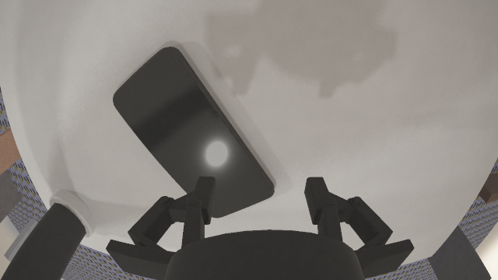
### Distance, please: fingertips to the phone. Reply in plain English.
The phone is located 77mm from the end effector's fingertips.

### Distance, please: fingertips to the spot at (52, 126). Reply in plain English.
The spot at (52, 126) is located 248mm from the end effector's fingertips.

### Distance, please: fingertips to the spot at (452, 122). Reply in plain English.
The spot at (452, 122) is located 225mm from the end effector's fingertips.

### Distance, please: fingertips to the spot at (359, 181). Reply in plain English.
The spot at (359, 181) is located 130mm from the end effector's fingertips.

